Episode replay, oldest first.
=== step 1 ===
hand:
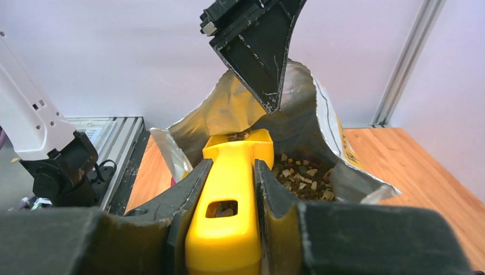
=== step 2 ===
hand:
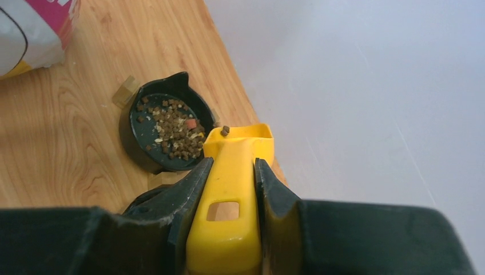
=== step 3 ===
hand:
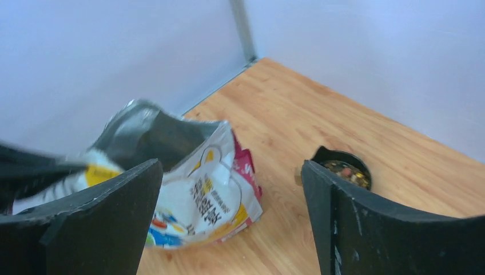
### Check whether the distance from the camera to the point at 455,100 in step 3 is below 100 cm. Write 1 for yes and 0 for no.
1

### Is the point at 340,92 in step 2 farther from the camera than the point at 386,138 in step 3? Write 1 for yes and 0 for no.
0

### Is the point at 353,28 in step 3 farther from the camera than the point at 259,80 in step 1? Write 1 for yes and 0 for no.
1

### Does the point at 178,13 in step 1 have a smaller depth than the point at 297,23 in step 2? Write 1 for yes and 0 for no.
0

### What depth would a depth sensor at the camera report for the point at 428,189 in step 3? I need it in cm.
47.3 cm.

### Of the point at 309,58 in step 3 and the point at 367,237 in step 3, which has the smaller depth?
The point at 367,237 in step 3.

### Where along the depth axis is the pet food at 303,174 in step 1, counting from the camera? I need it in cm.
35.3 cm.

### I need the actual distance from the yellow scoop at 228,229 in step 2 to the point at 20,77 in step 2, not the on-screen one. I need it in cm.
32.3 cm.

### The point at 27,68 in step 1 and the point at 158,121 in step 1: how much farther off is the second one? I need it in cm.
39.8 cm.

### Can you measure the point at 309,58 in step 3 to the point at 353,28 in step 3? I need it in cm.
17.5 cm.

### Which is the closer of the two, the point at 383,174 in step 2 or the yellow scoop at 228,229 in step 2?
The yellow scoop at 228,229 in step 2.

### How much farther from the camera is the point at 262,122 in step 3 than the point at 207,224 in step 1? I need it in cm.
61.1 cm.

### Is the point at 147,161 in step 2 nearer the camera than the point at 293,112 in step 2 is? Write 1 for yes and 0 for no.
1

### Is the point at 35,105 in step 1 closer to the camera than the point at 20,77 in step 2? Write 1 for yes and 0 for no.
0

